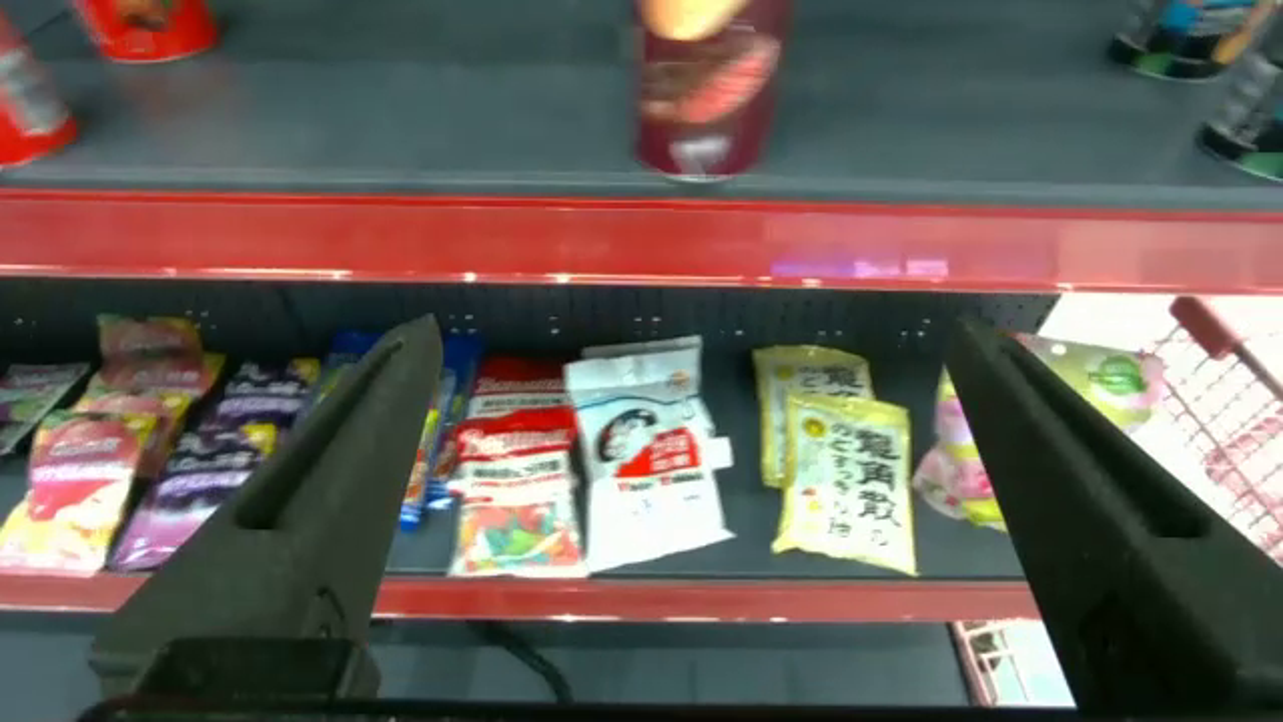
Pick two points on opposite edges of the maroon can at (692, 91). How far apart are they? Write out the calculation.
Physical span: about 5.8 cm
Endpoints: (638, 91), (772, 91)
Span in the image = 772 - 638 = 134 px
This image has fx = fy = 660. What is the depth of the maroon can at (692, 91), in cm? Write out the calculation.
Distance from the camera = focal length * physical span / span in the image = 660 * 5.8 / 134 = 28.6 cm
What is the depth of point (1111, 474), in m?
0.088
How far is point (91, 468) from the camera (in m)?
0.654
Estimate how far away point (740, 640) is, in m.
0.958
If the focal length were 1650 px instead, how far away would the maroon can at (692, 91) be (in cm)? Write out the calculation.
Distance from the camera = focal length * physical span / span in the image = 1650 * 5.8 / 134 = 71.4 cm
